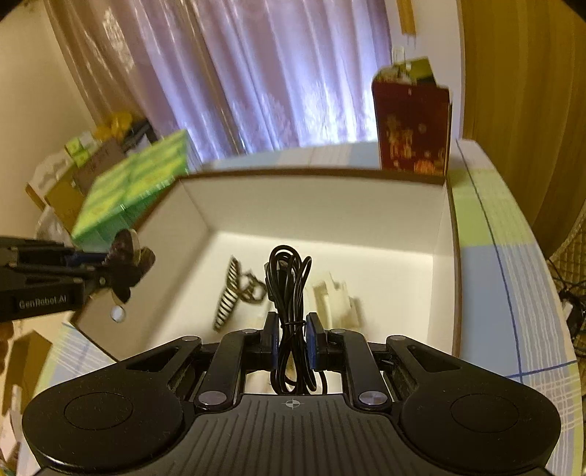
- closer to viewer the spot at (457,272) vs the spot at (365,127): The spot at (457,272).
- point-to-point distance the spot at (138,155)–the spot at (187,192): 27.9 centimeters.
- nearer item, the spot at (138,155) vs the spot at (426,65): The spot at (426,65).
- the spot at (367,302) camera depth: 28.1 centimeters.
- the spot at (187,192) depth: 35.4 centimeters.
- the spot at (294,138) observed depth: 130.1 centimeters.
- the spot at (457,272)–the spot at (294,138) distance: 129.0 centimeters.
